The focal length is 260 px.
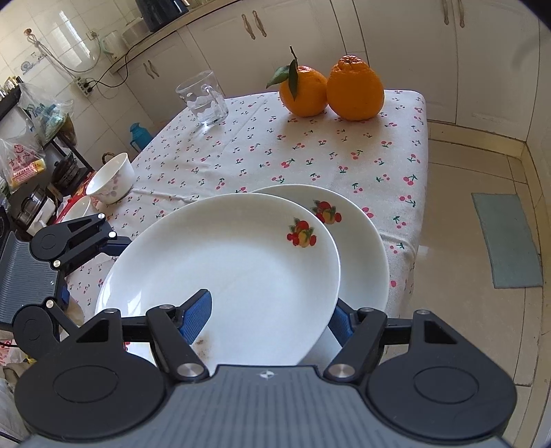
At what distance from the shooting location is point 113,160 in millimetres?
441

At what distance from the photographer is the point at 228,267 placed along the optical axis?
0.18 metres

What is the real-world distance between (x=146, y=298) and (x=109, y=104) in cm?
193.0

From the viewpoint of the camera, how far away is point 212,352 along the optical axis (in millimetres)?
145

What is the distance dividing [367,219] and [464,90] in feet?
3.37

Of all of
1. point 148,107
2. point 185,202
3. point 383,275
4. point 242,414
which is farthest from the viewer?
point 148,107

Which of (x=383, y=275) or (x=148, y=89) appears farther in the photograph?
(x=148, y=89)

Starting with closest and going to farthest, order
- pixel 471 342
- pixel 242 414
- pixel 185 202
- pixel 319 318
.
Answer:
pixel 242 414
pixel 319 318
pixel 185 202
pixel 471 342

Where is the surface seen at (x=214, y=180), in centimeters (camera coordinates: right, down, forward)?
(-7.3, -7.8, 34.2)

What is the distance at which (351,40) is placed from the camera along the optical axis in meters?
0.75

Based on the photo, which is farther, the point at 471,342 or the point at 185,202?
the point at 471,342

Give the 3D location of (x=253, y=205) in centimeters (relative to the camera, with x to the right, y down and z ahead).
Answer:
(-1.0, -2.3, 18.4)

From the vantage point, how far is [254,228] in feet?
0.61

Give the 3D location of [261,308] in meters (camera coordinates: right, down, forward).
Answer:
(-0.004, 0.046, 0.160)

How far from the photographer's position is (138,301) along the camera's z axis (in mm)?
166

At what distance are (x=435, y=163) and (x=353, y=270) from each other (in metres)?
1.00

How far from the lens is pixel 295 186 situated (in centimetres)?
21.2

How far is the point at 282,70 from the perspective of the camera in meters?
0.30

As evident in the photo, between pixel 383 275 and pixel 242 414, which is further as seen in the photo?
pixel 383 275

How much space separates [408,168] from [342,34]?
892 millimetres

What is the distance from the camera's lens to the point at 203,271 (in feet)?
0.62

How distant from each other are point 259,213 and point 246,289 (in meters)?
0.05

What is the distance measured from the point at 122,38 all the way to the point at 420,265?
84.93 inches
